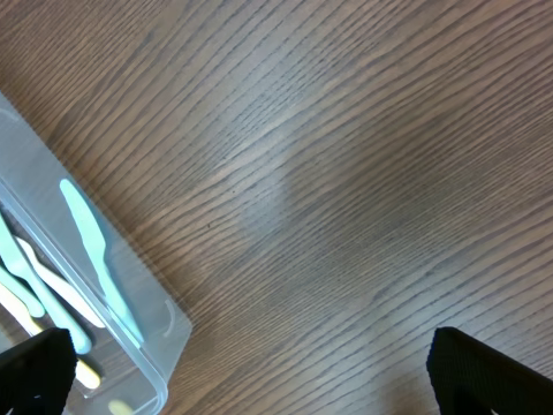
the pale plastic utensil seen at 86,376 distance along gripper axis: 19.9 cm
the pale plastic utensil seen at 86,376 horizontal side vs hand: left
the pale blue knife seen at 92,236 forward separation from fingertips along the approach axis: 22.6 cm
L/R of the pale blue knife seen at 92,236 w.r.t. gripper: left
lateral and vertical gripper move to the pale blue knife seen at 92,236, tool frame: left by 14.2 cm, down by 9.6 cm
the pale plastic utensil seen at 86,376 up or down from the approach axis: down
